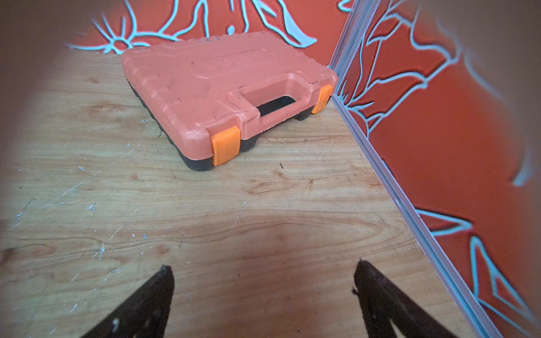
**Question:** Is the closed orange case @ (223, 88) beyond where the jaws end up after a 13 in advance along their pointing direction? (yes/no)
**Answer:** No

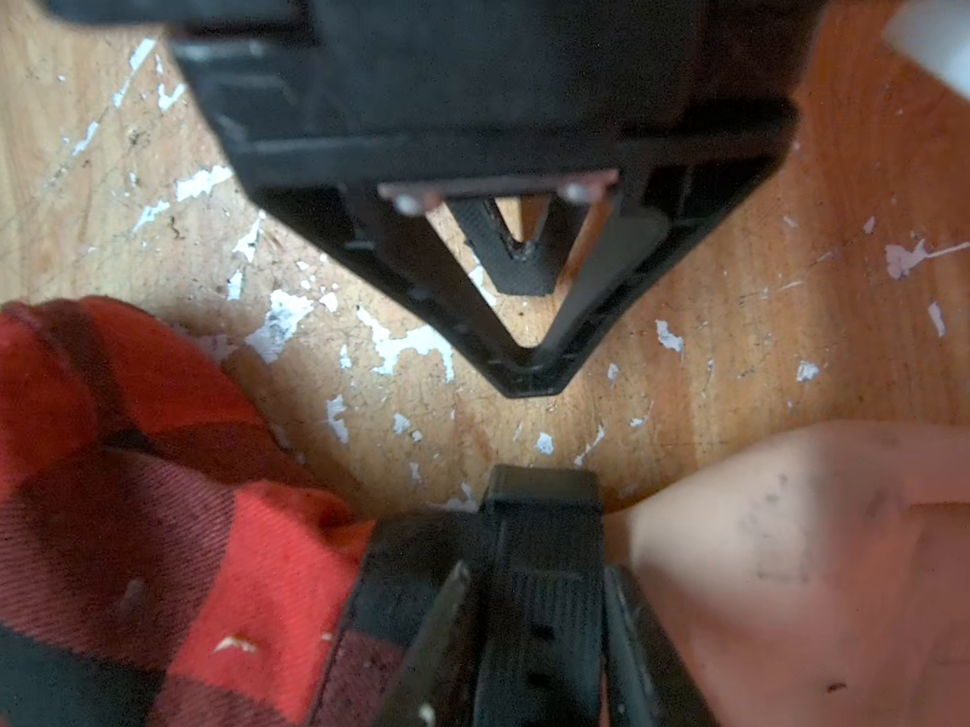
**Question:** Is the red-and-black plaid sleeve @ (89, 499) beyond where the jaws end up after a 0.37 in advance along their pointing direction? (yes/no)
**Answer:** Yes

